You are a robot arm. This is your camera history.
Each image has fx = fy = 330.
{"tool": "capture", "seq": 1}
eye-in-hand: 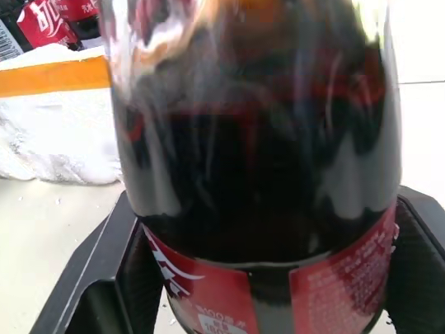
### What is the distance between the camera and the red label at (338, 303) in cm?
5.7

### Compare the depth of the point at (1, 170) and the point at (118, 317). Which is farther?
point at (1, 170)

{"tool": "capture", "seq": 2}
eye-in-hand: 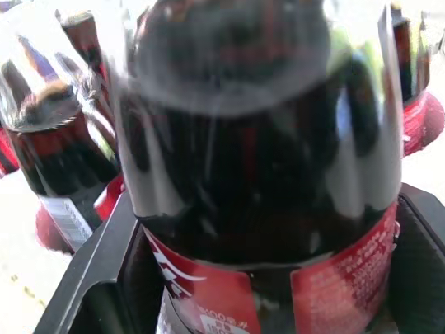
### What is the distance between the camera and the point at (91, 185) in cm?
11.5

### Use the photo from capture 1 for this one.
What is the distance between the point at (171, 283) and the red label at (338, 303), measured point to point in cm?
3.1

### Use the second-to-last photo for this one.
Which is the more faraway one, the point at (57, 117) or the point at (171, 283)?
point at (57, 117)

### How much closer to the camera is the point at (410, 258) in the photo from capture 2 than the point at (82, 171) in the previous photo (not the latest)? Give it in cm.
14.4

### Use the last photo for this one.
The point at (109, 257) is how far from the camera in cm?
6.1

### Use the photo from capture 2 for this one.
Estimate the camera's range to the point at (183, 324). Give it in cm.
7.2

